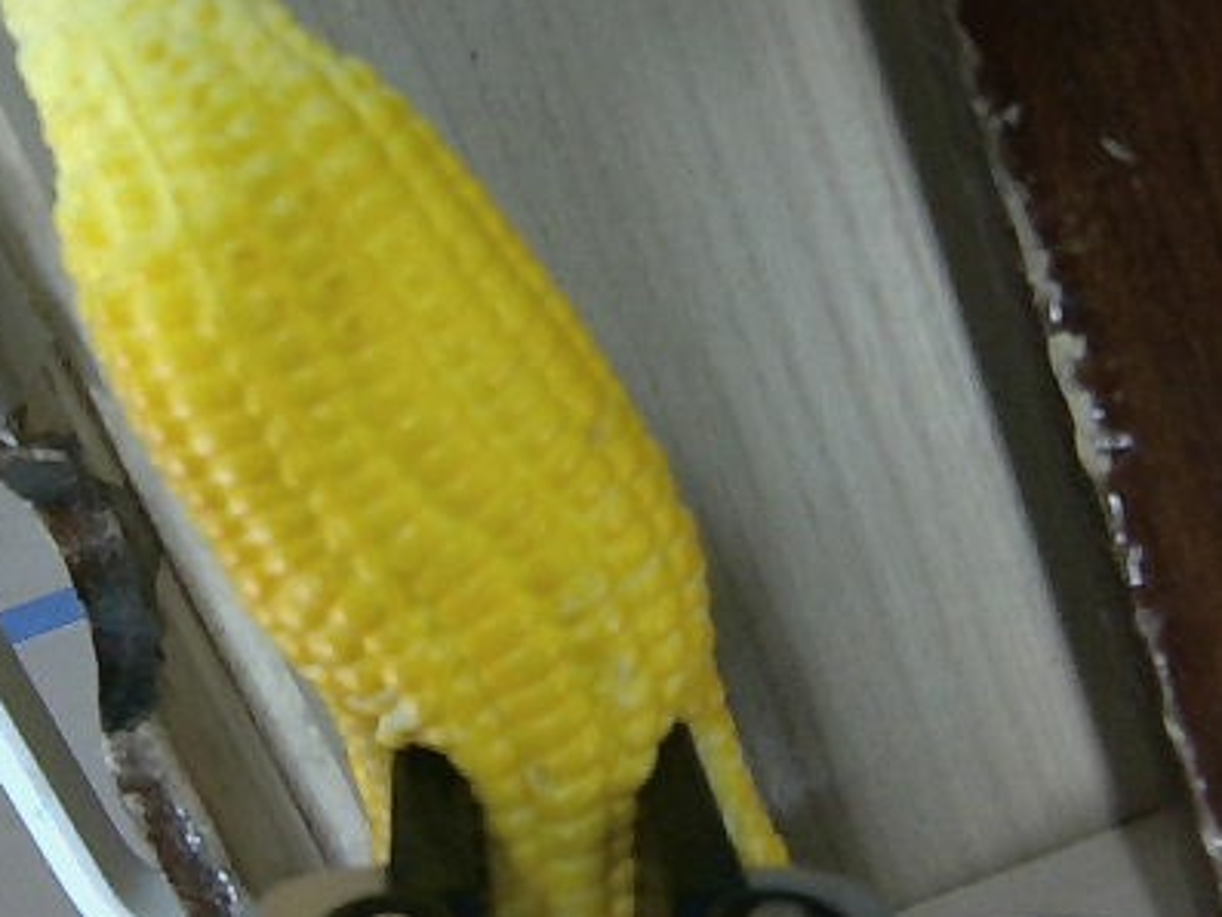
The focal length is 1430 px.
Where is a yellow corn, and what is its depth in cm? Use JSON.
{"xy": [426, 478], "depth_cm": 14.0}
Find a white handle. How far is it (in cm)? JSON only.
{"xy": [75, 816], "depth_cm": 24.1}
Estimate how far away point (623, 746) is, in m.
0.144
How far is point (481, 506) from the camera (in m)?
0.141
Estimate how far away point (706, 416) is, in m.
0.258
